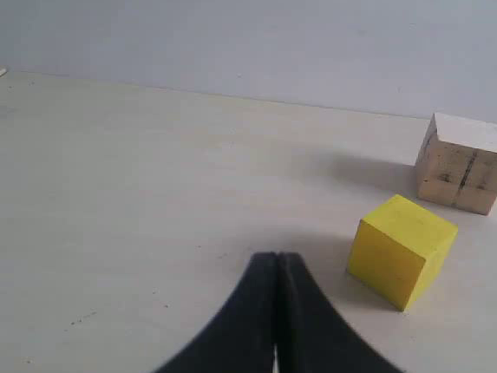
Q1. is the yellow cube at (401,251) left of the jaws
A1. no

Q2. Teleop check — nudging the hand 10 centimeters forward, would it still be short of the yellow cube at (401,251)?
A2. yes

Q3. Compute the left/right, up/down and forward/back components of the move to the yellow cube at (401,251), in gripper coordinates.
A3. right by 9.5 centimeters, down by 10.2 centimeters, forward by 18.7 centimeters

